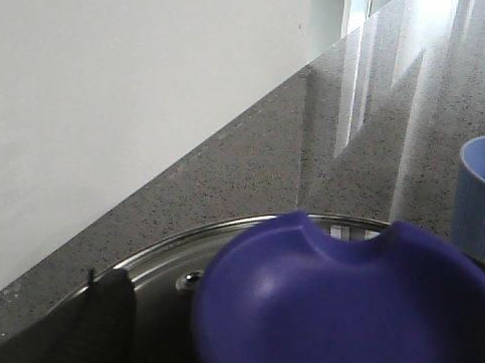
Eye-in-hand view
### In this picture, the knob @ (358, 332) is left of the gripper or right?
right

